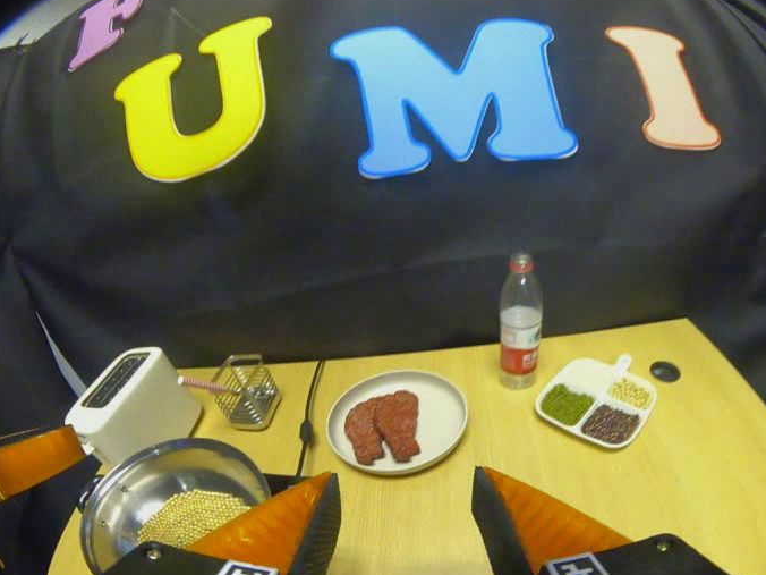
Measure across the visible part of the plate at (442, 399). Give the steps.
Physical size: about 20.6 cm
Opposite edges: (328, 422), (466, 422)
Apparent size = 466 - 328 = 138 px
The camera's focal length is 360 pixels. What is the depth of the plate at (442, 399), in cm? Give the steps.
Depth = focal length * physical size / apparent size = 360 * 20.6 / 138 = 53.7 cm
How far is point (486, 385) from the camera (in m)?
0.575
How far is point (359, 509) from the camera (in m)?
0.405
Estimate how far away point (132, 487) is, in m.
0.341
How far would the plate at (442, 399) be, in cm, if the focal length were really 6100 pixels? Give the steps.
Depth = focal length * physical size / apparent size = 6100 * 20.6 / 138 = 910.6 cm
